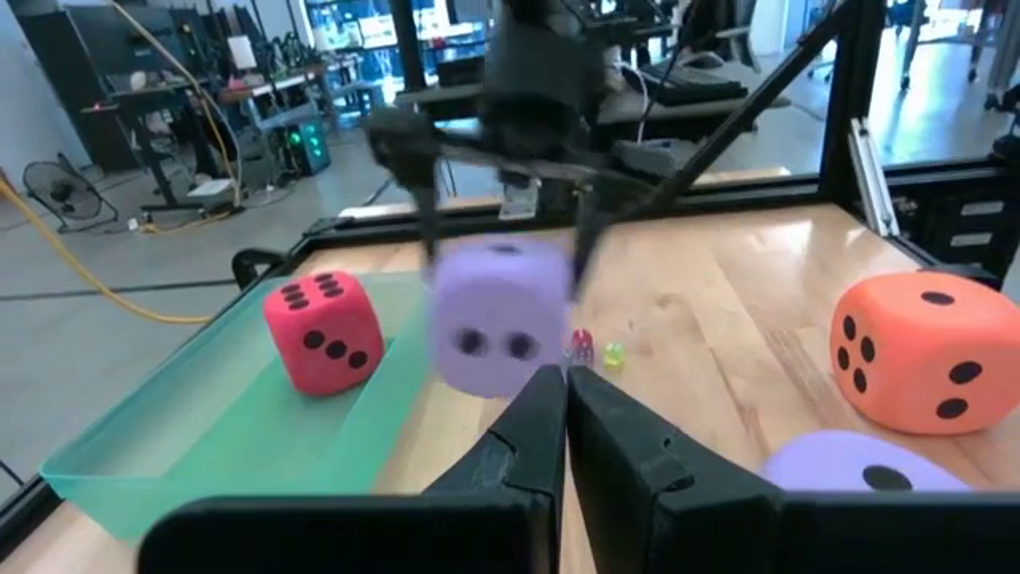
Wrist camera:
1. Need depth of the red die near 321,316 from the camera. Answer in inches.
16.0 inches.
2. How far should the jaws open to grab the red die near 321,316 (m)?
0.079 metres.
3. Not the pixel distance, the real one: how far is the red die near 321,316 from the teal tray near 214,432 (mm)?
132 millimetres.
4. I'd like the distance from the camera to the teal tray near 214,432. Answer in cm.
41.6 centimetres.
